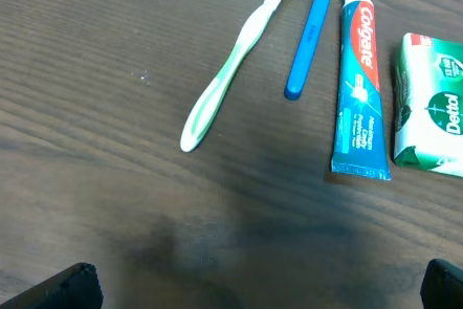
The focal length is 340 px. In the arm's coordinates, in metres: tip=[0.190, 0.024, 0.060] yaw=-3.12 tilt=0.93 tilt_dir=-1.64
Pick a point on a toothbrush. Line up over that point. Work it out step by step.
Toothbrush: at (204, 110)
Where the gripper would land: (232, 299)
Gap right in the picture ≈ -0.020 m
Gap up in the picture ≈ 0.097 m
Picture right, in the arm's axes = (cos(yaw), sin(yaw)) = (cos(-3.12), sin(-3.12)) = (-1.000, -0.022)
Picture up, in the arm's axes = (-sin(yaw), cos(yaw)) = (0.022, -1.000)
Move = gap right × picture right + gap up × picture up = -0.020 × (-1.000, -0.022) + 0.097 × (0.022, -1.000) = (0.022, -0.097) m
New position = tip + move = (0.190, 0.024) + (0.022, -0.097) = (0.212, -0.073) m
Distance to move = √(0.022² + (-0.097)²) = 0.099 m
Lined up before the move (within 0.02 m)? 0.099 ≥ 0.02, so no
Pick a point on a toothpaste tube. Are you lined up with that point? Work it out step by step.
Toothpaste tube: at (358, 157)
Where the gripper would land: (232, 299)
Gap right in the picture ≈ 0.067 m
Gap up in the picture ≈ 0.073 m
Picture right, in the arm's axes = (cos(yaw), sin(yaw)) = (cos(-3.12), sin(-3.12)) = (-1.000, -0.022)
Picture up, in the arm's axes = (-sin(yaw), cos(yaw)) = (0.022, -1.000)
Move = gap right × picture right + gap up × picture up = 0.067 × (-1.000, -0.022) + 0.073 × (0.022, -1.000) = (-0.065, -0.074) m
New position = tip + move = (0.190, 0.024) + (-0.065, -0.074) = (0.125, -0.050) m
Distance to move = √((-0.065)² + (-0.074)²) = 0.098 m
Lined up (within 0.02 m)? 0.098 ≥ 0.02, so no
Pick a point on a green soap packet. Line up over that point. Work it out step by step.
Green soap packet: at (449, 131)
Where the gripper would land: (232, 299)
Gap right in the picture ≈ 0.113 m
Gap up in the picture ≈ 0.083 m
Picture right, in the arm's axes = (cos(yaw), sin(yaw)) = (cos(-3.12), sin(-3.12)) = (-1.000, -0.022)
Picture up, in the arm's axes = (-sin(yaw), cos(yaw)) = (0.022, -1.000)
Move = gap right × picture right + gap up × picture up = 0.113 × (-1.000, -0.022) + 0.083 × (0.022, -1.000) = (-0.111, -0.085) m
New position = tip + move = (0.190, 0.024) + (-0.111, -0.085) = (0.079, -0.061) m
Distance to move = √((-0.111)² + (-0.085)²) = 0.140 m
Lined up before the move (within 0.02 m)? 0.140 ≥ 0.02, so no
